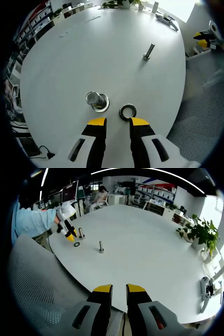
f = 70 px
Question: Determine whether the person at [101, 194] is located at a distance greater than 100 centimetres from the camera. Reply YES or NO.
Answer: YES

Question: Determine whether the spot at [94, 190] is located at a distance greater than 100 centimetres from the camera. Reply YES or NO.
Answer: YES

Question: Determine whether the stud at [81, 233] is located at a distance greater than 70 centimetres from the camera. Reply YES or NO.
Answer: NO

